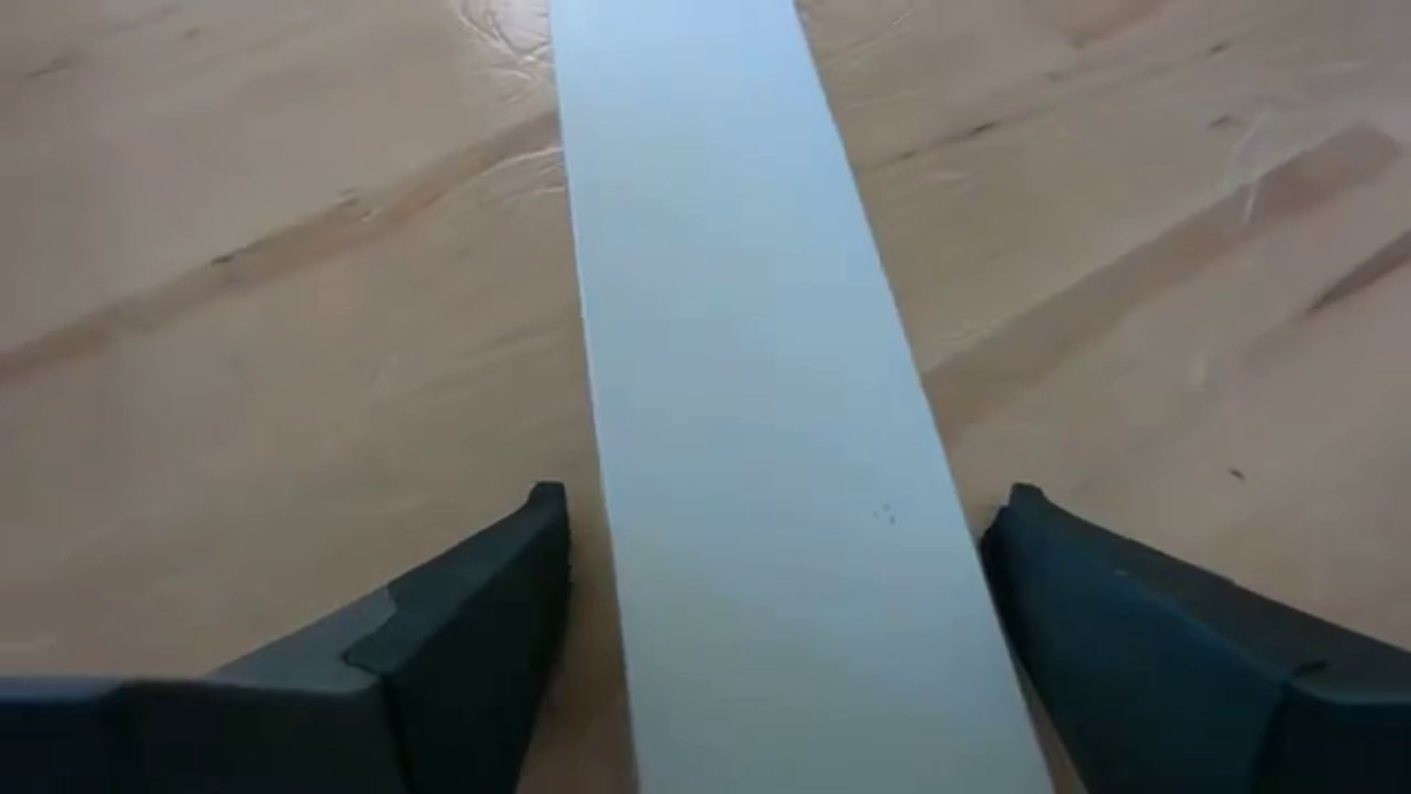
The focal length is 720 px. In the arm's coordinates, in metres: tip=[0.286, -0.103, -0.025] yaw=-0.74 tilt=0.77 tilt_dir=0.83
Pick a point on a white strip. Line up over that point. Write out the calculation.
White strip: pixel (750, 398)
Spot straight below the gripper: (776, 526)
Offset right in the image ≈ -0.004 m
Offset up in the image ≈ 0.016 m
Image right, in the arm's axes = (cos(yaw), sin(yaw)) = (cos(-0.74), sin(-0.74)) = (0.738, -0.674)
Image up, in the arm's axes = (-sin(yaw), cos(yaw)) = (0.674, 0.738)
Move = offset right * image right + offset up * image up = -0.004 * (0.738, -0.674) + 0.016 * (0.674, 0.738) = (0.008, 0.015) m
New position = tip + move = (0.286, -0.103) + (0.008, 0.015) = (0.294, -0.088) m
Length of the move = sqrt(0.008^2 + 0.015^2) = 0.017 m
Already lined up (within 0.02 m)? 0.017 < 0.02, so yes
